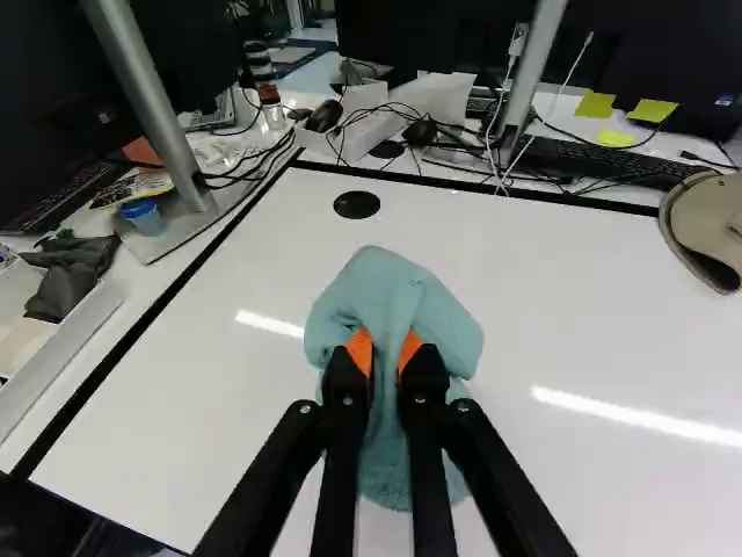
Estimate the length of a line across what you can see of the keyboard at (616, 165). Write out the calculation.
Physical span ≈ 32.3 cm
Edges: (525, 152), (688, 176)
Span in the image = √((688 − 525)² + (176 − 152)²) = 165 px
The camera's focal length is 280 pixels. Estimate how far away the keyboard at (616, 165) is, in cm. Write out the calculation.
Depth = focal length × physical span / span in the image = 280 × 32.3 / 165 = 54.8 cm
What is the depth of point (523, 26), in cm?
45.1
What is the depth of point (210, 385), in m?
0.29
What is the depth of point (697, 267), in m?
0.42
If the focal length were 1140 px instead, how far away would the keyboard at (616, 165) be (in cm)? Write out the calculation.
Depth = focal length × physical span / span in the image = 1140 × 32.3 / 165 = 223.2 cm
